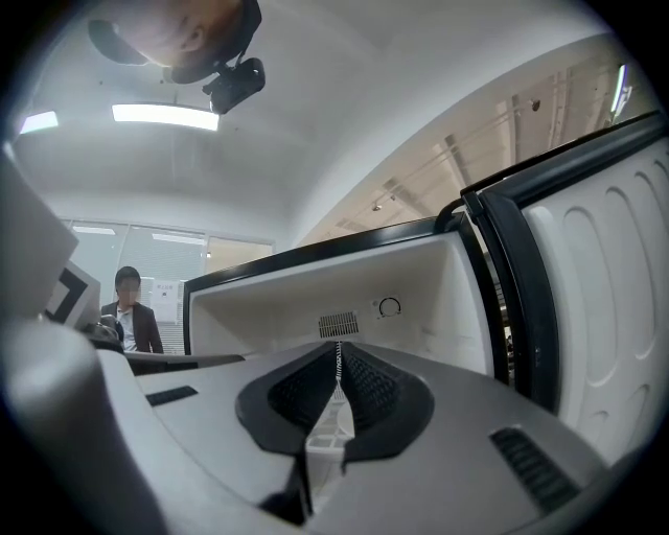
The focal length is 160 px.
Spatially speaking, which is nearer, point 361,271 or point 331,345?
point 331,345

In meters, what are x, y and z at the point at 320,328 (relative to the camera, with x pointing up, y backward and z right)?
(-0.143, -0.344, -0.040)

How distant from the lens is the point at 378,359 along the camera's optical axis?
76 mm

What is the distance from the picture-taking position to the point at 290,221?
2.394 metres

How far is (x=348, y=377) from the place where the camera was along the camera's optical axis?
94mm

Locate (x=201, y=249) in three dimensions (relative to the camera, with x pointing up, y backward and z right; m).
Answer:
(0.210, -1.598, -1.697)

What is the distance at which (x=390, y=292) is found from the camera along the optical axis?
0.327 metres

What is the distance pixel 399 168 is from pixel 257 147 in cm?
202.4

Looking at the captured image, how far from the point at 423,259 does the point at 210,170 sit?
9.937ft

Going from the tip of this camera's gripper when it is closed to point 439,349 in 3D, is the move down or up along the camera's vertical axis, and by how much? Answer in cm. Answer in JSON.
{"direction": "down", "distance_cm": 7.8}

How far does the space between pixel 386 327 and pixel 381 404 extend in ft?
0.875

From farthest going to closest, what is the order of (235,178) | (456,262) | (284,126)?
(235,178), (284,126), (456,262)

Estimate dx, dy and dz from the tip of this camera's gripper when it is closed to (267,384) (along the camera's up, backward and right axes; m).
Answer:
(0.004, 0.053, -0.023)

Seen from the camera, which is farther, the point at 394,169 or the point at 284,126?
the point at 284,126

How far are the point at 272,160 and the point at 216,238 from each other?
1430mm

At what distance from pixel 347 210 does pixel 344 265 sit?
144.7 cm

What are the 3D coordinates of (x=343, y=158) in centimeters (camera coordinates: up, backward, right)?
(108.1, -140.1, 5.6)

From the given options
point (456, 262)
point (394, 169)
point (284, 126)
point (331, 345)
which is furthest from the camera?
point (284, 126)

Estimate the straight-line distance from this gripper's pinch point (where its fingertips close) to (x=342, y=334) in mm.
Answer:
244

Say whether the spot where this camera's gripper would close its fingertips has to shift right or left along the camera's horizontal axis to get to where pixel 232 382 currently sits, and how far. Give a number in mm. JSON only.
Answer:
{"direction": "left", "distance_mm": 37}

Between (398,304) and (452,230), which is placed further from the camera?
(398,304)

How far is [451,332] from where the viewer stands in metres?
0.166

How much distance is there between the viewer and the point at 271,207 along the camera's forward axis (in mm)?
2394

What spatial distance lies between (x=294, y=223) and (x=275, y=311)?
2057mm

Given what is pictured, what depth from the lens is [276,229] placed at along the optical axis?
235.2cm

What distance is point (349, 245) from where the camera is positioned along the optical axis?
0.156 m

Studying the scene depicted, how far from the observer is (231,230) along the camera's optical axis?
189.3cm
